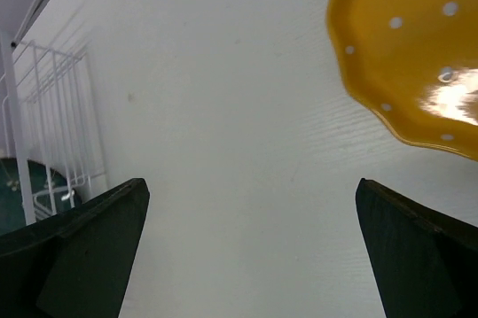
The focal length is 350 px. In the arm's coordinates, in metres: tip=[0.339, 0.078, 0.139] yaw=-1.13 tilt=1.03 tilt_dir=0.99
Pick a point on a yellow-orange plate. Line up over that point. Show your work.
Yellow-orange plate: pixel (430, 42)
Where the gripper would land: (376, 160)
Error right in the image ≈ 0.038 m
Error up in the image ≈ 0.076 m
Image right, in the arm's axes = (cos(yaw), sin(yaw)) = (cos(-1.13), sin(-1.13)) = (0.427, -0.904)
Image up, in the arm's axes = (-sin(yaw), cos(yaw)) = (0.904, 0.427)
Move = error right · image right + error up · image up = 0.038 · (0.427, -0.904) + 0.076 · (0.904, 0.427) = (0.085, -0.002) m
New position = tip + move = (0.339, 0.078) + (0.085, -0.002) = (0.424, 0.076) m
Length of the move = √(0.085² + (-0.002)²) = 0.085 m
Lined up before the move (within 0.02 m)? 0.085 ≥ 0.02, so no
